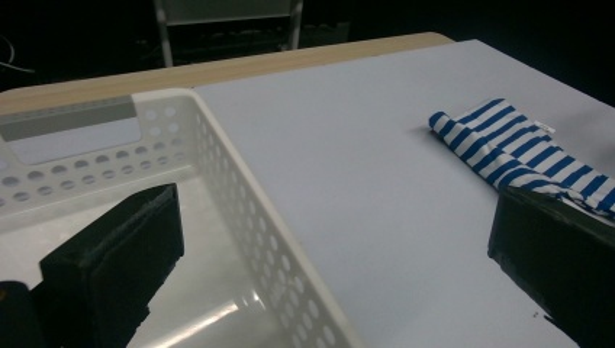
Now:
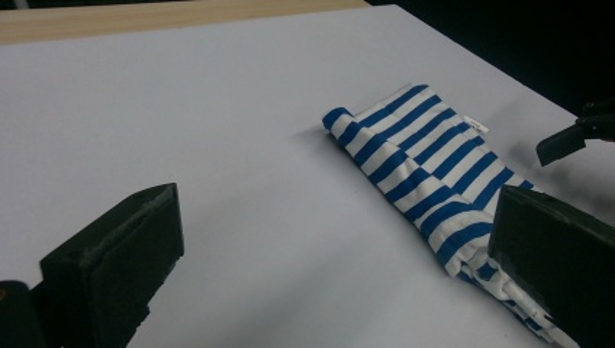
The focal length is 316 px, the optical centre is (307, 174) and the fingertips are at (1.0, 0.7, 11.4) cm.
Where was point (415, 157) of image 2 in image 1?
[494, 146]
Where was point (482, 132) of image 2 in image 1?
[549, 132]
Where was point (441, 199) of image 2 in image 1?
[512, 166]
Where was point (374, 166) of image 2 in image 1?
[465, 148]
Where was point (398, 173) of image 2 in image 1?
[482, 151]
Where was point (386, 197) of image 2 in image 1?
[473, 169]
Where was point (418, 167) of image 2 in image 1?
[496, 147]
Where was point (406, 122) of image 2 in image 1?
[487, 124]
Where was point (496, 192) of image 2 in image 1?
[561, 170]
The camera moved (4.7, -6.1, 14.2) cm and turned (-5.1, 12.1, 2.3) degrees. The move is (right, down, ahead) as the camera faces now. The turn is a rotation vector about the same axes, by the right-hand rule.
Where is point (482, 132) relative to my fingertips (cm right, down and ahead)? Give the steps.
Same point in image 1: (549, 132)
Lens distortion: small
With the camera's turn undone = (549, 132) rotated by (5.1, -12.1, -2.3) degrees = (457, 102)
Shift in y = 102 - 132 = -30 px
Pixels from centre = 102 - 174 = -72 px
Depth = (focal length * move down - pixels from centre * move ahead) / shift = (316 * (-6.1) - (-72) * 14.2) / (-30) = (-1927.6 - (-1022.4)) / (-30) = -905.2 / (-30) = 30.2 cm
Right of the camera = (x - centre x) * depth / focal length = (482 - 307) * 30.2 / 316 = 16.7 cm
Down from the camera = (y - centre y) * depth / focal length = (132 - 174) * 30.2 / 316 = -4.0 cm
Offset = (right, down, depth) - fingertips = (16.7, -4.0, 30.2) - (1.0, 0.7, 11.4) = (15.7, -4.7, 18.8) cm
Would closing now pinch that exact spot? no
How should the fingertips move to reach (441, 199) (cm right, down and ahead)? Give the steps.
Same point in image 1: (512, 166)
Lens distortion: small
With the camera's turn undone = (512, 166) rotated by (5.1, -12.1, -2.3) degrees = (428, 134)
Shift in y = 134 - 199 = -65 px
Pixels from centre = 134 - 174 = -40 px
Depth = (focal length * move down - pixels from centre * move ahead) / shift = (316 * (-6.1) - (-40) * 14.2) / (-65) = (-1927.6 - (-568)) / (-65) = -1359.6 / (-65) = 20.9 cm
Right of the camera = (x - centre x) * depth / focal length = (441 - 307) * 20.9 / 316 = 8.9 cm
Down from the camera = (y - centre y) * depth / focal length = (199 - 174) * 20.9 / 316 = 1.7 cm
Offset = (right, down, depth) - fingertips = (8.9, 1.7, 20.9) - (1.0, 0.7, 11.4) = (7.9, 1.0, 9.5) cm
Would closing now pinch that exact spot? no
